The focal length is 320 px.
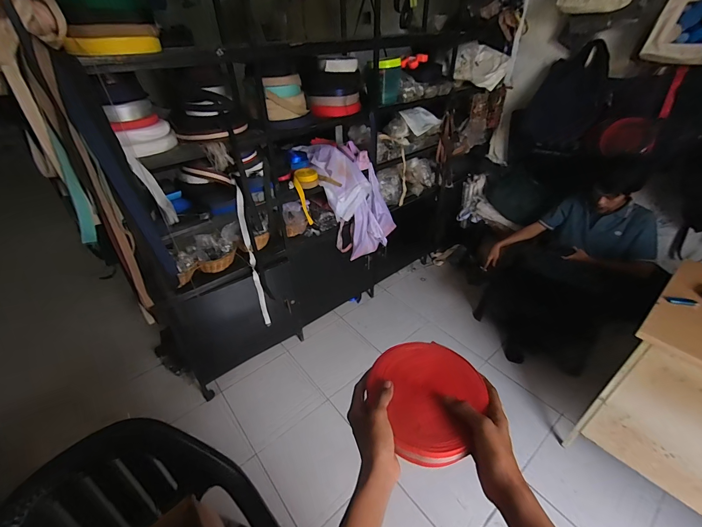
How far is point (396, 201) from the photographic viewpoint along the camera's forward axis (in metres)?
1.842

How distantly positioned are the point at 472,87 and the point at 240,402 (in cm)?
210.0

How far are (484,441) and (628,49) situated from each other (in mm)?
1912

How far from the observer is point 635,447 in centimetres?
113.8

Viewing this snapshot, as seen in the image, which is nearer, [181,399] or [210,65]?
[210,65]

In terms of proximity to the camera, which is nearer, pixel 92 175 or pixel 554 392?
pixel 92 175

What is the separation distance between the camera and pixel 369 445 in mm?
400

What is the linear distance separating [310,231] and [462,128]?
1.092 metres

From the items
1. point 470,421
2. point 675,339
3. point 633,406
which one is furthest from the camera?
point 633,406

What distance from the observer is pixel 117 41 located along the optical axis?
34.65 inches

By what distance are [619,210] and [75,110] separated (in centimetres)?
216.3

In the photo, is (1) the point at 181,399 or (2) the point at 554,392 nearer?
(2) the point at 554,392

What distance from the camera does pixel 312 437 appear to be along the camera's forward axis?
1.489 metres

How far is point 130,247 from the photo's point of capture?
1.038 m

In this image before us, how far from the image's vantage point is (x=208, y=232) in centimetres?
123.2

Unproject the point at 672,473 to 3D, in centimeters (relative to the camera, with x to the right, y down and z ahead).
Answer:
(108.6, 70.7, 108.5)

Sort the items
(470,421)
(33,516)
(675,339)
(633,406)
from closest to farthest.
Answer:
(470,421) < (33,516) < (675,339) < (633,406)

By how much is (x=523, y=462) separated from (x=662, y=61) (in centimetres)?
180.4

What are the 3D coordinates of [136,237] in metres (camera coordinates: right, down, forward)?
(-0.692, -0.084, 1.037)

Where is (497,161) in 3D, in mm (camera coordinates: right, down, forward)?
(989, -686, 2173)

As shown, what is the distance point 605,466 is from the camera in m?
1.322

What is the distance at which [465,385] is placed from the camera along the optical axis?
470mm

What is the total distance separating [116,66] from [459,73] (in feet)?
4.901
